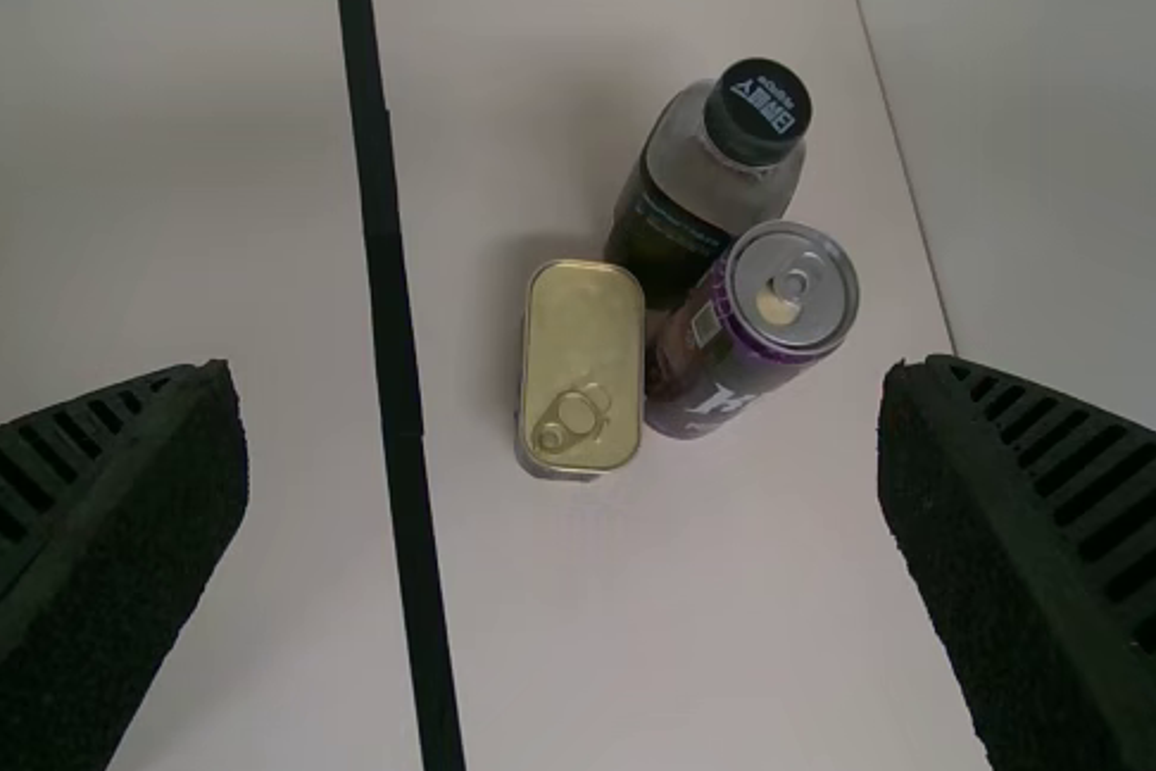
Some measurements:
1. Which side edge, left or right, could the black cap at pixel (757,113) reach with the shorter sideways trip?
right
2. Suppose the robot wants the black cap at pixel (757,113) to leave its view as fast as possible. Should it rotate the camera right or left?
left
